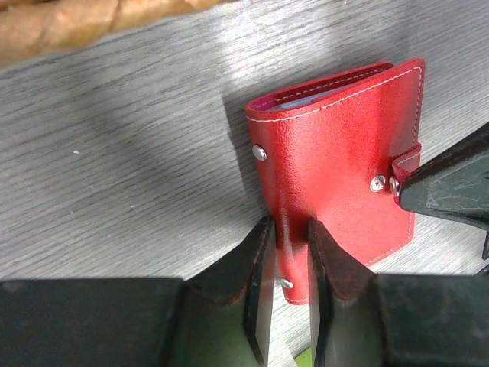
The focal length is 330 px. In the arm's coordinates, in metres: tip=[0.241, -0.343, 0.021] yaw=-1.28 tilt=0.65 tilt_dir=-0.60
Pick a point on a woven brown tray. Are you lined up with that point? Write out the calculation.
Woven brown tray: at (24, 30)
Spot straight below the gripper: (287, 225)
Error right in the image ≈ -0.073 m
Error up in the image ≈ 0.081 m
Image right, in the arm's axes = (cos(yaw), sin(yaw)) = (cos(-1.28), sin(-1.28)) = (0.287, -0.958)
Image up, in the arm's axes = (-sin(yaw), cos(yaw)) = (0.958, 0.287)
Move = error right × image right + error up × image up = -0.073 × (0.287, -0.958) + 0.081 × (0.958, 0.287) = (0.057, 0.093) m
Target = tip + move = (0.241, -0.343) + (0.057, 0.093) = (0.298, -0.250) m
Length of the move = √(0.057² + 0.093²) = 0.109 m
Lined up (within 0.02 m)? 0.109 ≥ 0.02, so no
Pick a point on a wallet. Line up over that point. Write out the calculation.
Wallet: at (334, 125)
Spot straight below the gripper: (287, 225)
Error right in the image ≈ 0.012 m
Error up in the image ≈ 0.048 m
Image right, in the arm's axes = (cos(yaw), sin(yaw)) = (cos(-1.28), sin(-1.28)) = (0.287, -0.958)
Image up, in the arm's axes = (-sin(yaw), cos(yaw)) = (0.958, 0.287)
Move = error right × image right + error up × image up = 0.012 × (0.287, -0.958) + 0.048 × (0.958, 0.287) = (0.049, 0.002) m
Target = tip + move = (0.241, -0.343) + (0.049, 0.002) = (0.290, -0.341) m
Length of the move = √(0.049² + 0.002²) = 0.049 m
Lined up before moving (within 0.02 m)? 0.049 ≥ 0.02, so no
